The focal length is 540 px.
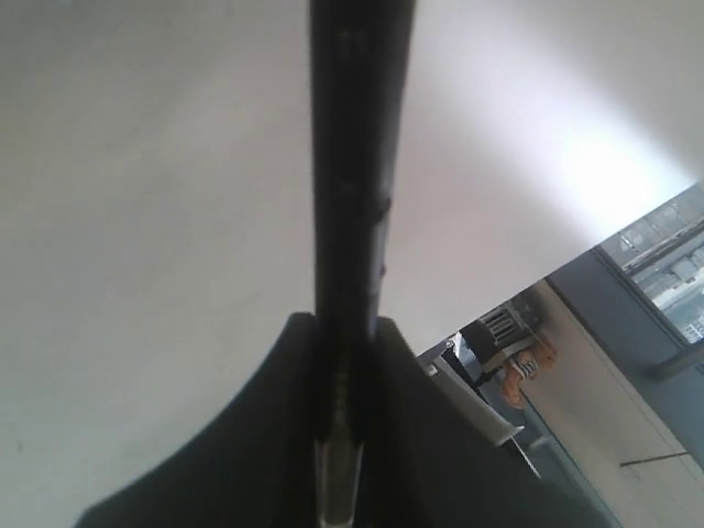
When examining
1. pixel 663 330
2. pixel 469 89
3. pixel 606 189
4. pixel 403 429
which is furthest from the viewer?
pixel 663 330

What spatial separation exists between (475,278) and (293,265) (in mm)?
151

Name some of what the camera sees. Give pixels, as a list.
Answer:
- handle (352, 165)

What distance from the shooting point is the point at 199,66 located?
0.360 feet

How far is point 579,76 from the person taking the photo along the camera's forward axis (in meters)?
0.199

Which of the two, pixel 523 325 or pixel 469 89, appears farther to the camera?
pixel 523 325

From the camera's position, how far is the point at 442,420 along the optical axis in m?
0.080

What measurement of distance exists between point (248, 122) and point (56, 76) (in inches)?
1.64

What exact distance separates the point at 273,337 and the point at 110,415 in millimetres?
63

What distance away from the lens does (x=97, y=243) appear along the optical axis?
0.424ft

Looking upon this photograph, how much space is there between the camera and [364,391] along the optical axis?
3.95 inches

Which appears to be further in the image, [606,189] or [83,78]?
[606,189]

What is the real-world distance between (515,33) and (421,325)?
0.188 m

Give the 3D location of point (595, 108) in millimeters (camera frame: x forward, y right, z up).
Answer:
(227, 101, 54)

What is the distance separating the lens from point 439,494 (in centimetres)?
6.1

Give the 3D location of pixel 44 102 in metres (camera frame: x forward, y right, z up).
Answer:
(0.098, -0.055, 0.025)

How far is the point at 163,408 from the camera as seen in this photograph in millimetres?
208

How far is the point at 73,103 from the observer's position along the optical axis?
10.1 centimetres
